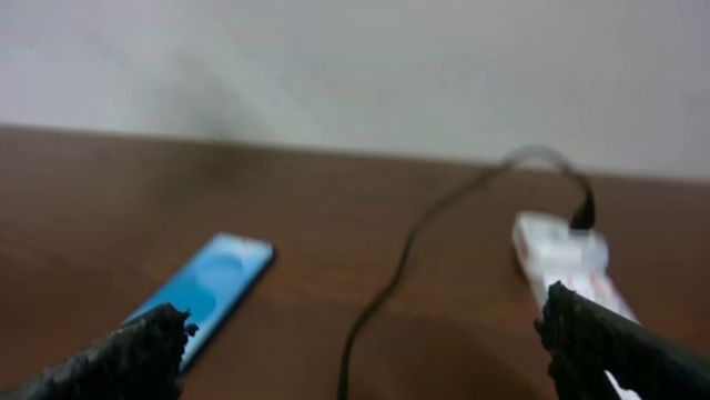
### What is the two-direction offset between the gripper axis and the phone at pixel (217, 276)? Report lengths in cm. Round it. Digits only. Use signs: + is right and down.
(-13, 14)

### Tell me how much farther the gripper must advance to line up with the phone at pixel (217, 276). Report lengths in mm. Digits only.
204

